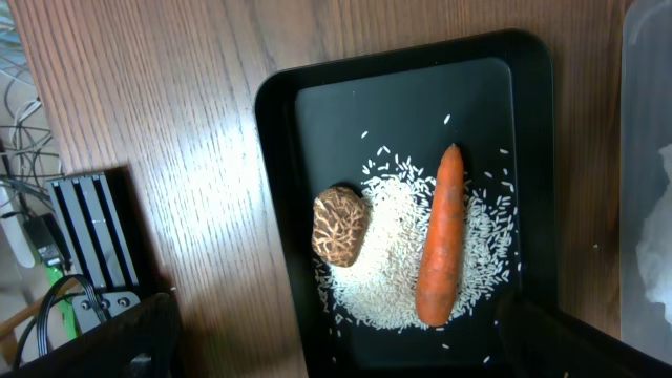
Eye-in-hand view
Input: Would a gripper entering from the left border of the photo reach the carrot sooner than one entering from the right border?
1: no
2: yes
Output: 1
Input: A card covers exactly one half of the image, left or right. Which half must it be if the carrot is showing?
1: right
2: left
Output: 2
